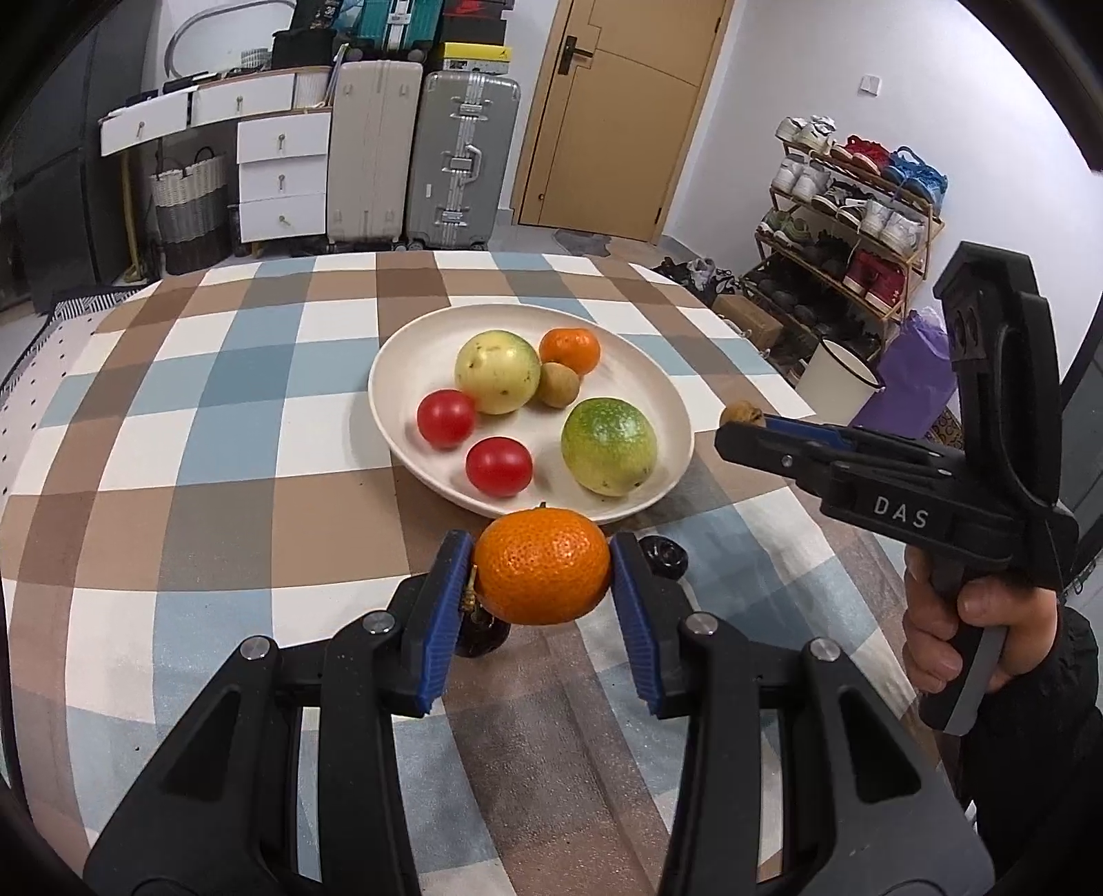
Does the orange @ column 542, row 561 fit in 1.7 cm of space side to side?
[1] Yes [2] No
[2] No
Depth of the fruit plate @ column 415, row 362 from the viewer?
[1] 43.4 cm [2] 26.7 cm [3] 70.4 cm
[2] 26.7 cm
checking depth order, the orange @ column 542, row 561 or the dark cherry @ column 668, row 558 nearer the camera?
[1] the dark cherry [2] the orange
[2] the orange
